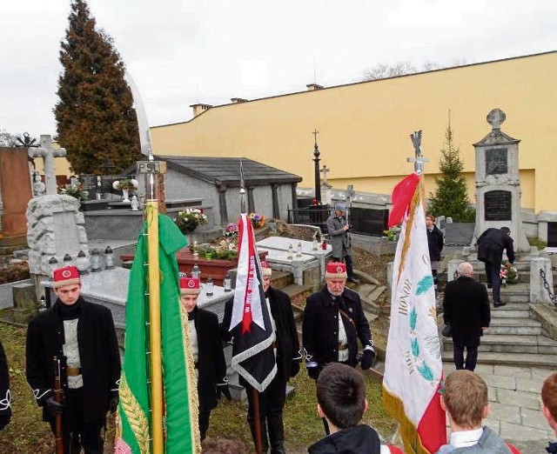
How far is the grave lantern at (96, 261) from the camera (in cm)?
751.2
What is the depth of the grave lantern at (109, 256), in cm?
771.7
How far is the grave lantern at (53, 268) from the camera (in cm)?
712.5
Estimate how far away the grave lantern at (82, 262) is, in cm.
728.1
